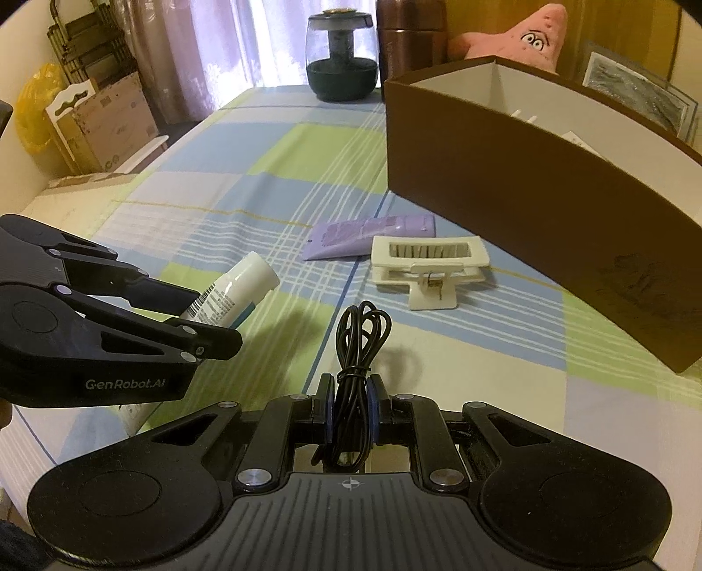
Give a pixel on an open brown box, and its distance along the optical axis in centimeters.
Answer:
(548, 211), 20.0 centimeters

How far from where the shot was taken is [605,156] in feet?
0.969

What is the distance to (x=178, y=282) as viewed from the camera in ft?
0.873

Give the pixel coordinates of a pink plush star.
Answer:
[526, 34]

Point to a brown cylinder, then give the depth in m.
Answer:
(410, 39), 0.355 m

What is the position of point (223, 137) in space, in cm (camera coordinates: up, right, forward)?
(25.8, -19.5, 43.6)

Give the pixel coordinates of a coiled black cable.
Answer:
(360, 338)

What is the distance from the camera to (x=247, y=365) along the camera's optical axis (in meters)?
0.216

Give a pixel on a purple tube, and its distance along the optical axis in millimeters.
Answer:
[372, 231], 253 millimeters

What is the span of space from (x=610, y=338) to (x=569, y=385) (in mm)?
65

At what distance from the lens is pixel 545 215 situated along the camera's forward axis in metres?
0.205

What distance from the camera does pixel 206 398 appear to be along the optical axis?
0.203m

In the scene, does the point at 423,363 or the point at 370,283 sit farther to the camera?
the point at 370,283

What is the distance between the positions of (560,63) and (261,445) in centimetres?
64.9

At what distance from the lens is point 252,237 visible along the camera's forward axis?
0.961ft

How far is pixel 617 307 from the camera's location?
0.195 metres

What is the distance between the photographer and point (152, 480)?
0.162 feet

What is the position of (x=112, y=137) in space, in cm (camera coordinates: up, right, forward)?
(77.4, -109.9, 108.2)

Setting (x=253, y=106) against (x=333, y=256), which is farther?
(x=253, y=106)

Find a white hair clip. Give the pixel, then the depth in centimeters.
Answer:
(430, 263), 21.9 centimeters

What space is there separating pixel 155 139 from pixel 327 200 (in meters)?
1.586

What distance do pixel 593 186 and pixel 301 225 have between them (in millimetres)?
245

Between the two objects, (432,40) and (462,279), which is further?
(432,40)
